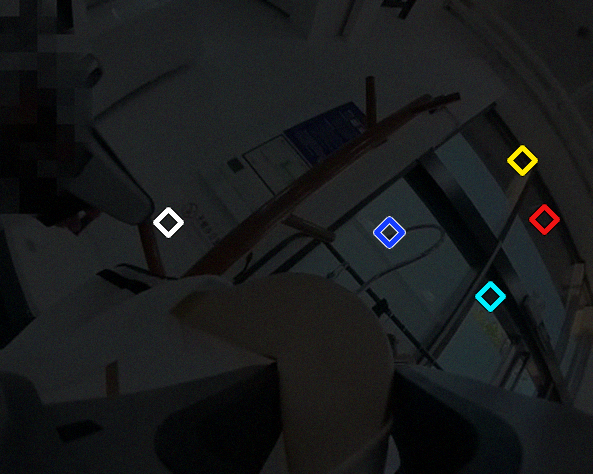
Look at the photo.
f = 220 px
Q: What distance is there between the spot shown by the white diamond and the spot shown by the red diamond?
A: Roughly 3.83 m in a straight line.
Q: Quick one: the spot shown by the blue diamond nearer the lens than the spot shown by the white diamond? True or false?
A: false
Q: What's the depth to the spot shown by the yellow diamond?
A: The depth is 1.95 m.
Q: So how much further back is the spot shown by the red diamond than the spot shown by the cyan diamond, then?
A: The spot shown by the red diamond sits 0.58 m further back.
